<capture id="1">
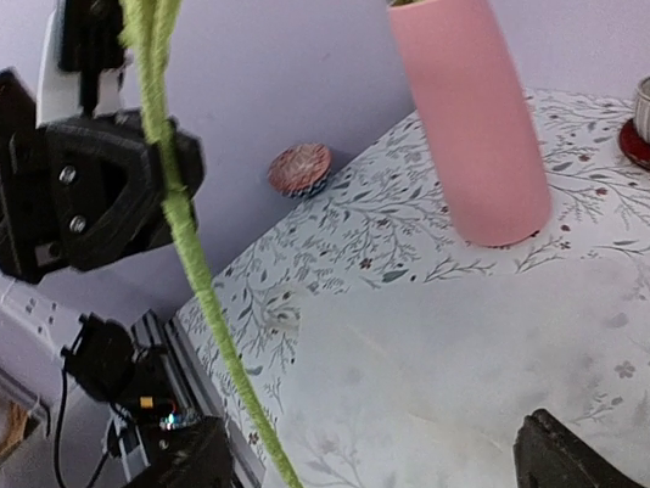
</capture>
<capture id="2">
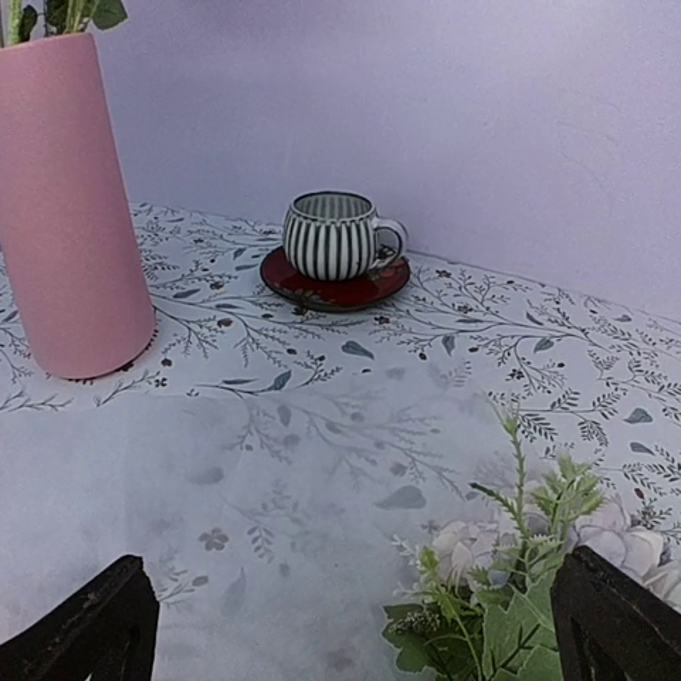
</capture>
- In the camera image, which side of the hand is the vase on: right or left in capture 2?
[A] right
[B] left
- B
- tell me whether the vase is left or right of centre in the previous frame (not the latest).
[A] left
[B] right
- B
